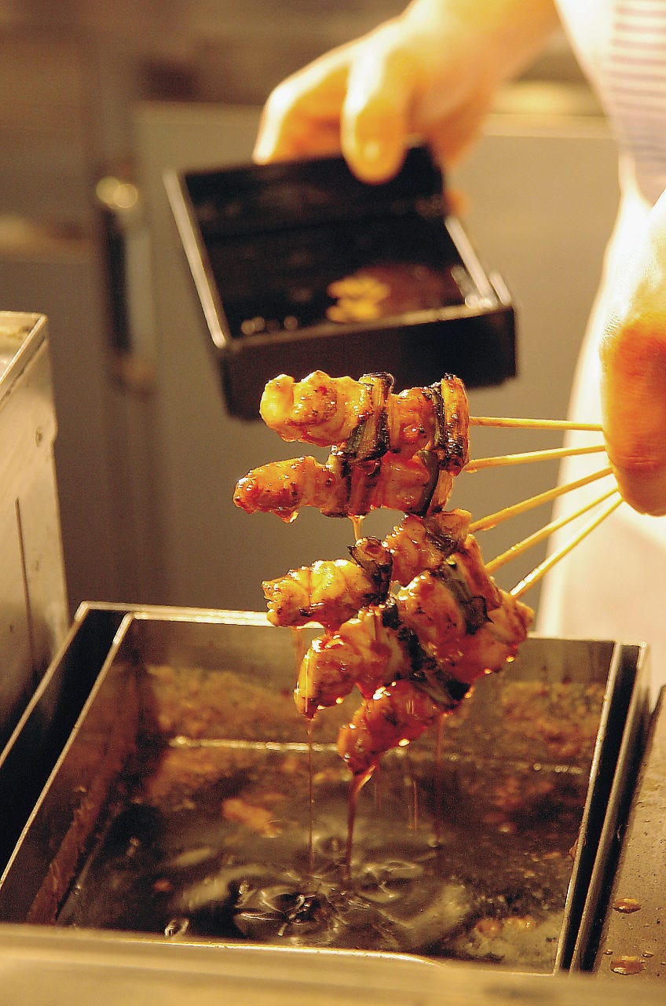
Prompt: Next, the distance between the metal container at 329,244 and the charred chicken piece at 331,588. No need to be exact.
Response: 46 cm

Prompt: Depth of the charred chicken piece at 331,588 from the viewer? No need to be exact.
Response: 63 cm

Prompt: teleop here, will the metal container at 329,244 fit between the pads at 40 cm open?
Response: yes

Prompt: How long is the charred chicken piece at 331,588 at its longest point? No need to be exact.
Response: 5 cm

